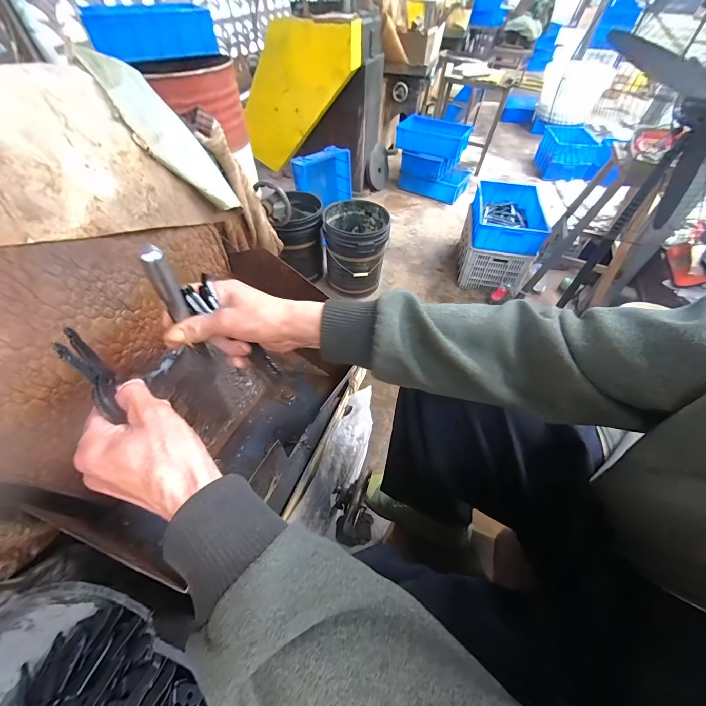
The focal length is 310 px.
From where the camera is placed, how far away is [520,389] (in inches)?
11.15

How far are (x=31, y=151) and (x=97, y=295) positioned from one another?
6.47 inches

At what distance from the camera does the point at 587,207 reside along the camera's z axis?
1.992 metres

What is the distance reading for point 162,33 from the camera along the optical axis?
1472 millimetres

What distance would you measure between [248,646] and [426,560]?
75.7cm

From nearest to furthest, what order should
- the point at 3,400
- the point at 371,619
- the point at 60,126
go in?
the point at 371,619
the point at 3,400
the point at 60,126

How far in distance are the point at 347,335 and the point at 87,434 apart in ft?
0.755

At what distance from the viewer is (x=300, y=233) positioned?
5.514ft

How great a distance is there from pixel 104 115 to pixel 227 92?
1441 mm

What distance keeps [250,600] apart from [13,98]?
1.897ft

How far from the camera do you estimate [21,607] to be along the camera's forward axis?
0.325 metres

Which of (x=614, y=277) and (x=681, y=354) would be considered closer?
(x=681, y=354)

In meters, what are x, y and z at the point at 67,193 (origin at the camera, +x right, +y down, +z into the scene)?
(-0.327, -0.183, 0.360)

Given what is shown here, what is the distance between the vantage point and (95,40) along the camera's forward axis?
1478 mm

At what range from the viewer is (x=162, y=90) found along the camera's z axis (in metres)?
1.302

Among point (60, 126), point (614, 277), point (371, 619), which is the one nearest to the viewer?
point (371, 619)

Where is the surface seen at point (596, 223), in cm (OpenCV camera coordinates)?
(146.3, -77.9, 188.7)

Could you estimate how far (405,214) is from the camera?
2.556 meters

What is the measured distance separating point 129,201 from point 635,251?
2038 millimetres

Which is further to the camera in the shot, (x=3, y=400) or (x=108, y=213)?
(x=108, y=213)

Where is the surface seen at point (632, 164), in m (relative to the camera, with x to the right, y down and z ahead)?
(1.039, -0.701, 1.167)

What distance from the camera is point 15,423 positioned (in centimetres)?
31.3
